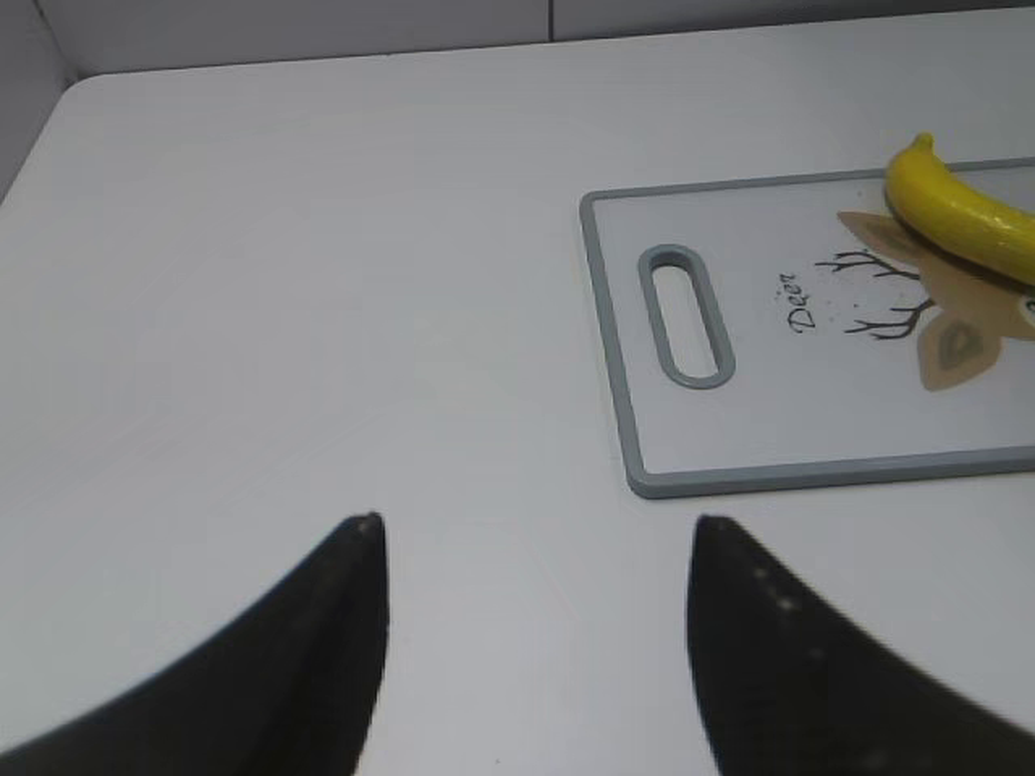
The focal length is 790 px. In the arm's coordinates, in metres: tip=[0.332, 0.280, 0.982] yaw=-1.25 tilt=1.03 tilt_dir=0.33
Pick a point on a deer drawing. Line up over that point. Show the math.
Deer drawing: pixel (987, 307)
Spot straight below the gripper: below the image
Gap right in the image ≈ 0.251 m
Gap up in the image ≈ 0.253 m
Image right, in the arm's axes = (cos(yaw), sin(yaw)) = (cos(-1.25), sin(-1.25)) = (0.315, -0.949)
Image up, in the arm's axes = (-sin(yaw), cos(yaw)) = (0.949, 0.315)
Move = gap right × image right + gap up × image up = 0.251 × (0.315, -0.949) + 0.253 × (0.949, 0.315) = (0.319, -0.159) m
New position = tip + move = (0.332, 0.280) + (0.319, -0.159) = (0.651, 0.121) m
Length of the move = √(0.319² + (-0.159)²) = 0.356 m
Already lined up (within 0.02 m)? 0.356 ≥ 0.02, so no
